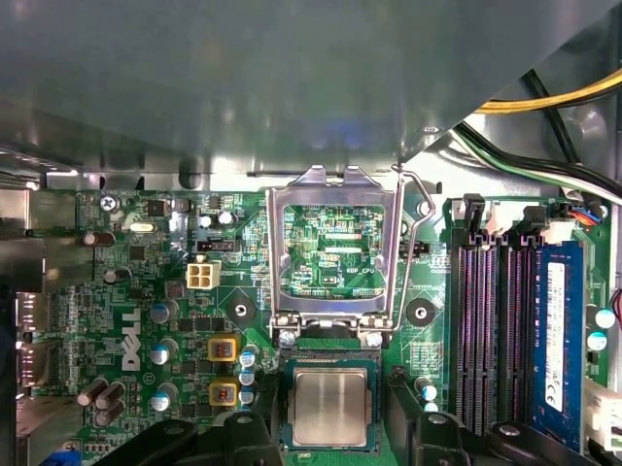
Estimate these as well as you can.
Input: Could you estimate how far point (134, 396) is from the camera?
Output: Approx. 16.1 centimeters
Input: Now determine: point (197, 239) or point (338, 194), which is farther from the camera?
Output: Point (197, 239)
Input: Point (31, 184) closer than point (160, 149)? Write 1 for yes and 0 for no.
Output: 0
Input: For this image, determine the depth of point (20, 301).
Output: Approx. 15.6 centimeters
Input: How far away does point (539, 344) sit from the point where this was shot?
Output: Approx. 14.9 centimeters
Input: I'd like to know the distance between point (338, 194) and point (20, 301).
Output: Approx. 13.6 centimeters
Input: Calculate the distance from point (31, 184) to point (197, 239).
Output: Approx. 7.5 centimeters
